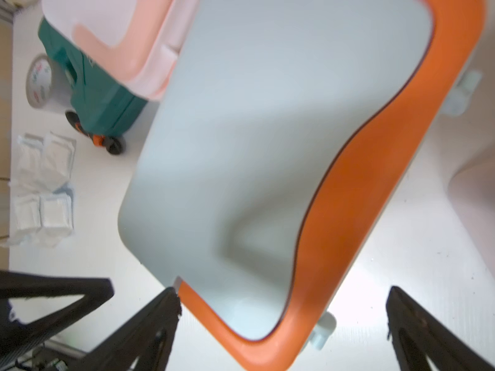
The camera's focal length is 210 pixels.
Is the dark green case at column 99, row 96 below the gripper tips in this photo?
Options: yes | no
no
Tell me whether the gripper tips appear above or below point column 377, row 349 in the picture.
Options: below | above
above
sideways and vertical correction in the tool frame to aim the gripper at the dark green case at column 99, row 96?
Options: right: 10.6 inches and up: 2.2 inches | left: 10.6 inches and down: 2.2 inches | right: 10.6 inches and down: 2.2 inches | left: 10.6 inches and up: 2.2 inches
left: 10.6 inches and up: 2.2 inches
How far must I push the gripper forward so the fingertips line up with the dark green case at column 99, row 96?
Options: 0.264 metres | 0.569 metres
0.264 metres
